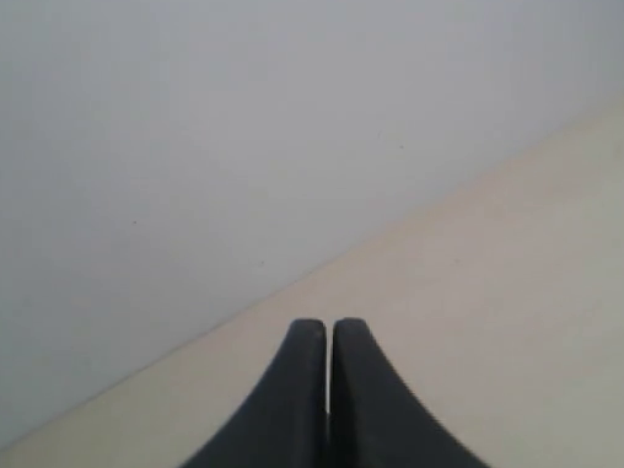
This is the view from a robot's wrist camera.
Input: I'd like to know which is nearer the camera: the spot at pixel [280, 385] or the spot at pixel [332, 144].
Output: It looks like the spot at pixel [280, 385] is nearer.
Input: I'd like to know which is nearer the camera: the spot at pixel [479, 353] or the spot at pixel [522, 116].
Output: It looks like the spot at pixel [479, 353] is nearer.
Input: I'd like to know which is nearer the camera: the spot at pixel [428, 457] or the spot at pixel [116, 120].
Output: It looks like the spot at pixel [428, 457] is nearer.
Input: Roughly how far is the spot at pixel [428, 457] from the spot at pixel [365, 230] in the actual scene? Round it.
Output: Around 0.67 m.
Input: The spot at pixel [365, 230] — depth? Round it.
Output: Around 0.74 m.
